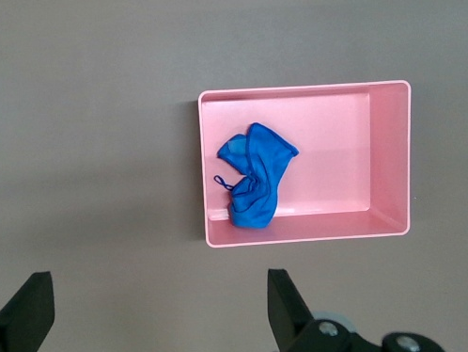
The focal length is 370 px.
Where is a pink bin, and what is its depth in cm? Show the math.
Location: (344, 189)
Edge pixels: (203, 169), (409, 158)
Size in pixels = √((409 − 203)² + (169 − 158)²) = 206 px
Actual size ≈ 33.1 cm
Distance from the camera = focal length × actual size / size in pixels = 370 × 33.1 / 206 = 59.5 cm
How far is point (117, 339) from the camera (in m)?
0.685
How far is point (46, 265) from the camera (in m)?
0.668
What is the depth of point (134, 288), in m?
0.674
